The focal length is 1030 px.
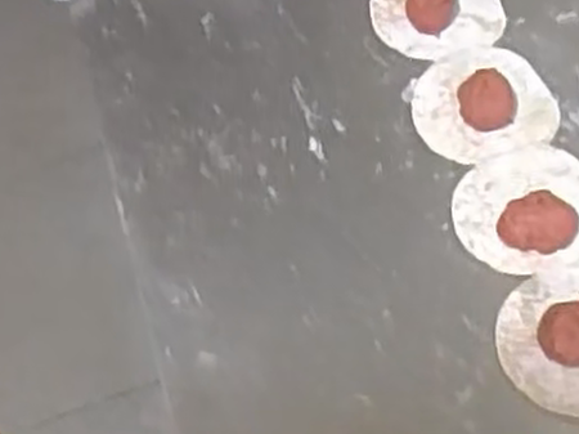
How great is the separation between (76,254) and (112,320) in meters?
0.125

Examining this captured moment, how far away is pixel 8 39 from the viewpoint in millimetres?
1885

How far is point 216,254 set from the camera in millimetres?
585

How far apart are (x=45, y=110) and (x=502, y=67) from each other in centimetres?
127.9

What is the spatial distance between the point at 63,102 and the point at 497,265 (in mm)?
1314

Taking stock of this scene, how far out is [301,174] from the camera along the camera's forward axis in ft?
2.005

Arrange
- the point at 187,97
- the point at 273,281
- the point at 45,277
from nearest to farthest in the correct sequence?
the point at 273,281
the point at 187,97
the point at 45,277

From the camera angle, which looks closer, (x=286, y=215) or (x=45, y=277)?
(x=286, y=215)

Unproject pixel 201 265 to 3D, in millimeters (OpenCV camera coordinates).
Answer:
(-49, 27, 582)

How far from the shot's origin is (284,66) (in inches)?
25.45

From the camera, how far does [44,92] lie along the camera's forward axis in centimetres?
179.5

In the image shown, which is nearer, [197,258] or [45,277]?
[197,258]

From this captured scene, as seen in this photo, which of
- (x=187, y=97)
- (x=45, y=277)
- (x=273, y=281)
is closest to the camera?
(x=273, y=281)

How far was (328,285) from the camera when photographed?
0.567m

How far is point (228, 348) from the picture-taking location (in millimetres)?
553

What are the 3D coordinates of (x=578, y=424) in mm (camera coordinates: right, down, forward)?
(141, 100, 515)

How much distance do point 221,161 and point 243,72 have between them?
2.83 inches

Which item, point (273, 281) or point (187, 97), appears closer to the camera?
point (273, 281)

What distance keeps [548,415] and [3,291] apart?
4.155ft

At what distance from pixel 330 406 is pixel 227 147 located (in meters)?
0.171

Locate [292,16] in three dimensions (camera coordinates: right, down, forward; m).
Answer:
(0.002, -0.132, 0.670)

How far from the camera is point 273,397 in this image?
539mm

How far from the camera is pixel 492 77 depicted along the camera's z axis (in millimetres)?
603
